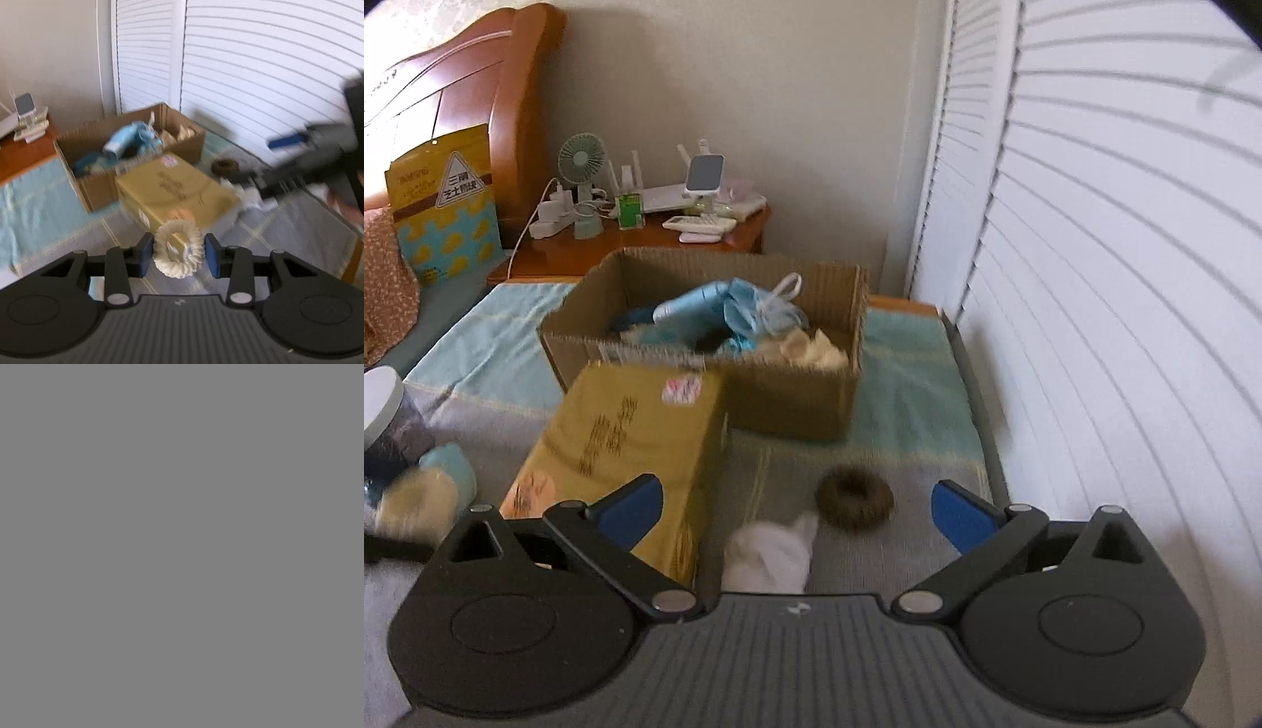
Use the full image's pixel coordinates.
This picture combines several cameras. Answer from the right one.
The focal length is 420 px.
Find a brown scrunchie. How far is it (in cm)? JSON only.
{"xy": [857, 497], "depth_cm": 22.5}
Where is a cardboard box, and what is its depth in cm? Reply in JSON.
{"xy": [797, 401], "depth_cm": 25.1}
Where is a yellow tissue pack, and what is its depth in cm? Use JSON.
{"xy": [616, 442], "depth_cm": 19.2}
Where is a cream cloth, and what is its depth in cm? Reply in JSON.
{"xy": [813, 347], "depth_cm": 26.6}
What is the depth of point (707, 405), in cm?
21.8
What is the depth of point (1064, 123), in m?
0.190
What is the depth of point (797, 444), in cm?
27.6
